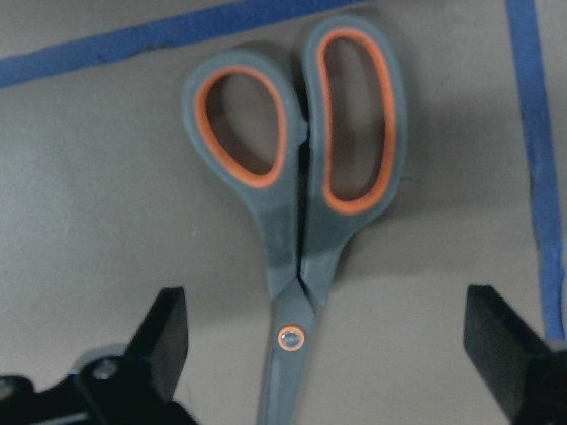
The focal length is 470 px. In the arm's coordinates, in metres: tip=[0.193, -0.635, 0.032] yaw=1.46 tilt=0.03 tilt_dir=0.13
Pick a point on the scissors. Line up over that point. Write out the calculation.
Scissors: pixel (302, 258)
Where the gripper would land: (323, 270)
Offset right in the image ≈ -0.009 m
Offset up in the image ≈ 0.004 m
Image right, in the arm's axes = (cos(yaw), sin(yaw)) = (cos(1.46), sin(1.46)) = (0.111, 0.994)
Image up, in the arm's axes = (-sin(yaw), cos(yaw)) = (-0.994, 0.111)
Move = offset right * image right + offset up * image up = -0.009 * (0.111, 0.994) + 0.004 * (-0.994, 0.111) = (-0.005, -0.009) m
Goal = tip + move = (0.193, -0.635) + (-0.005, -0.009) = (0.188, -0.644) m
Distance to move = sqrt((-0.005)^2 + (-0.009)^2) = 0.010 m
Lined up before the move (within 0.02 m)? 0.010 < 0.02, so yes
